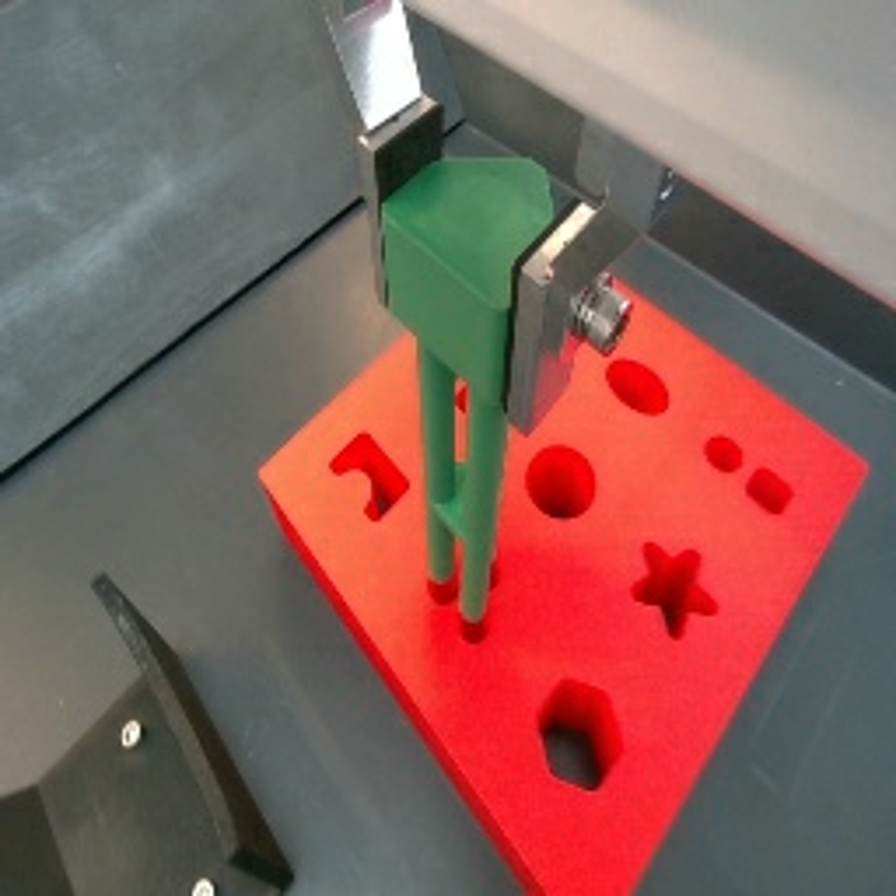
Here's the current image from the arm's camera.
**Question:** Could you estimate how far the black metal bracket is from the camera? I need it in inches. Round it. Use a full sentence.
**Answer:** Seen from the camera, the black metal bracket lies at a depth of 10 inches.

